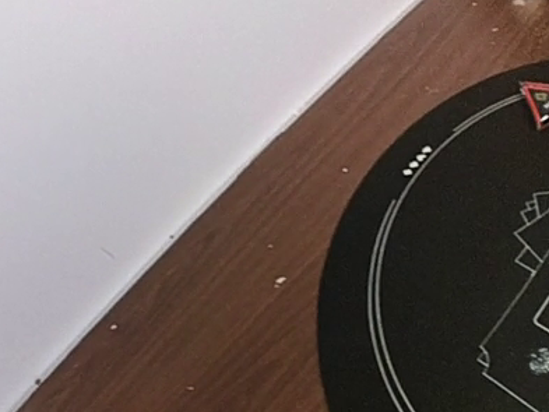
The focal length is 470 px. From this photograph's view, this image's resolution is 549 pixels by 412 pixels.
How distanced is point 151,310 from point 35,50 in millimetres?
305

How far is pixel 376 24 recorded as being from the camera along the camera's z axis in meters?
0.653

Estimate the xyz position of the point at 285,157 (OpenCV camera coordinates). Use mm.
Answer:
(13, -58, 556)

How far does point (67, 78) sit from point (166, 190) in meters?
0.180

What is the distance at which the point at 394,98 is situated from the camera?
52.9cm

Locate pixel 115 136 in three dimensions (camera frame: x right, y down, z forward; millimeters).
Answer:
(-175, -81, 501)

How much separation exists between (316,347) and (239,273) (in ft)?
0.426

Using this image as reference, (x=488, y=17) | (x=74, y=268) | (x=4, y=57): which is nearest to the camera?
(x=4, y=57)

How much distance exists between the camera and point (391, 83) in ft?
1.806

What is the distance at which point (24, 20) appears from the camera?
40.8 cm

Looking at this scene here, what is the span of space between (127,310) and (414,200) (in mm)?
332

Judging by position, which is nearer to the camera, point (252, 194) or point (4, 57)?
point (4, 57)

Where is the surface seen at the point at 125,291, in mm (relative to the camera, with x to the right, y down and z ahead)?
(-179, 101, 537)

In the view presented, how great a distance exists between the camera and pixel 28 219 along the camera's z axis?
0.471 metres

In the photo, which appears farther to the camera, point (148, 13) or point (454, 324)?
point (148, 13)

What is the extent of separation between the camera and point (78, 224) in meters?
0.507

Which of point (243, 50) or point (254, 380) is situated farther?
point (243, 50)

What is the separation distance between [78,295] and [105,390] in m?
0.141

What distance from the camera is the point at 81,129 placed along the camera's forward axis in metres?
0.477

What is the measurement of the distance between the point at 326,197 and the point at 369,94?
6.55 inches

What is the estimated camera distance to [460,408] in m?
0.269

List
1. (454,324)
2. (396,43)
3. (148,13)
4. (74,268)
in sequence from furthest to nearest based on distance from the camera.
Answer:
(396,43), (74,268), (148,13), (454,324)

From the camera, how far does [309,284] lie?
40.6 cm
